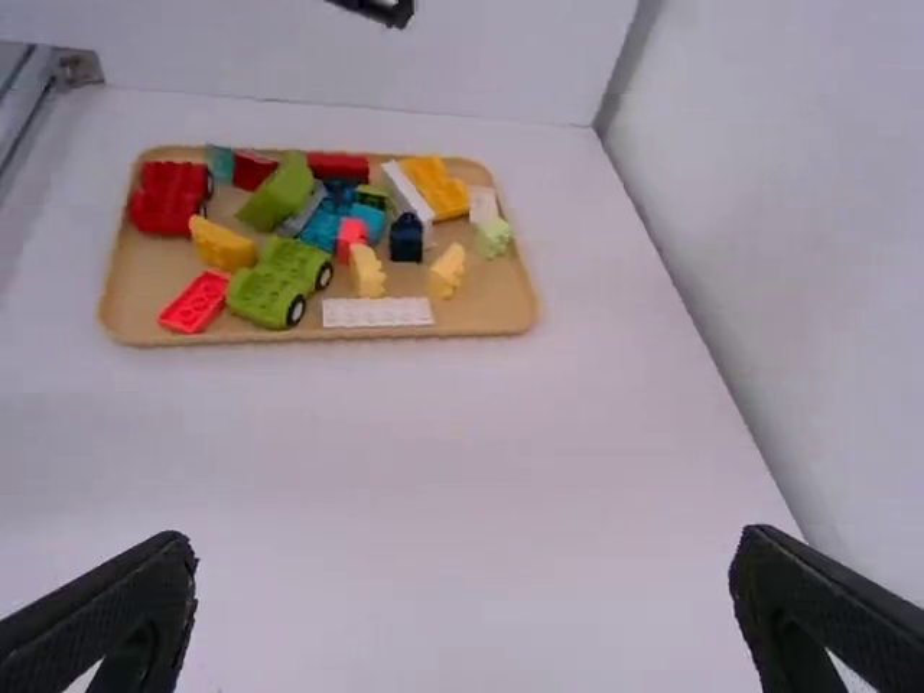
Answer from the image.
**Current distance from fingertips to the red block at [199, 302]? No need to be exact. Say it as you would aloud.**
forty-four centimetres

**How much farther forward along the tool axis is the green car at [267, 295] than the fingertips? No need to be exact. Say it as you would aloud.**
thirty-seven centimetres

**Tell me whether the green car at [267, 295] sits left of the fingers.**
yes

